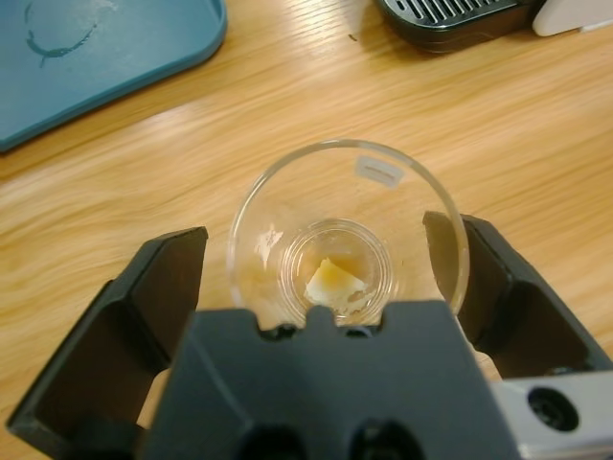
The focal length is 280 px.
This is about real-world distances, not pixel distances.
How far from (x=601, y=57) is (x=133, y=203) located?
32.9cm

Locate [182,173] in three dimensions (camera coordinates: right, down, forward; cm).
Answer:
(-8.2, -4.7, 17.9)

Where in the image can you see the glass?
(335,192)

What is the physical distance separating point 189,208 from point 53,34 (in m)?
0.180

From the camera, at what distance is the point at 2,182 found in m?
0.182

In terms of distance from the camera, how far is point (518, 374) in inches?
2.94

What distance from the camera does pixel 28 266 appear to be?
172 mm

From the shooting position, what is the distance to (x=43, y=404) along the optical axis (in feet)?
0.169

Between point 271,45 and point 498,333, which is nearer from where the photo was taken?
point 498,333

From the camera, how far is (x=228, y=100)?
18.8cm

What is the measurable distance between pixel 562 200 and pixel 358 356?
0.628 ft

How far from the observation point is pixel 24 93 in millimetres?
192

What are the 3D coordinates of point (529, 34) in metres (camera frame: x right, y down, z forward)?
(0.149, -0.148, 0.190)

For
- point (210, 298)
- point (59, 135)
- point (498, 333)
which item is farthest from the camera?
point (59, 135)

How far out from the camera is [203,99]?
188 millimetres

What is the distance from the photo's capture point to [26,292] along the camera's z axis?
0.169 m

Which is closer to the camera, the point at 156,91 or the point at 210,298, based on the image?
the point at 210,298

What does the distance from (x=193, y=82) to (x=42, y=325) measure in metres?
0.178
